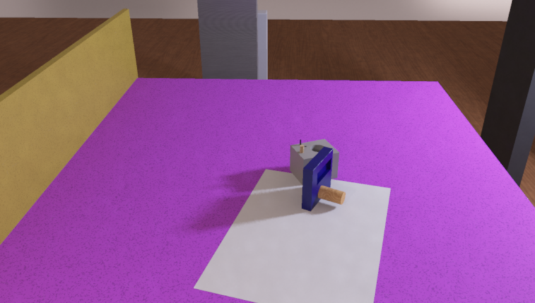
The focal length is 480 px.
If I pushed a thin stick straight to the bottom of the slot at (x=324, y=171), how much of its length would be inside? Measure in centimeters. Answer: Around 0.9 centimetres.
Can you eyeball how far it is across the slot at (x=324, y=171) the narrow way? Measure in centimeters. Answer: Around 3.2 centimetres.
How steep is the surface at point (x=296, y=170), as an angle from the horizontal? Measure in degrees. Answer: Around 90 deg.
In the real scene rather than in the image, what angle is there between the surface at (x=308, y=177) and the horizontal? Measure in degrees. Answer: Around 90 deg.
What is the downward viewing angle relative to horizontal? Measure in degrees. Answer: Around 28 deg.
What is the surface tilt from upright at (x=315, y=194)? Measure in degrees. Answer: Around 0 deg.
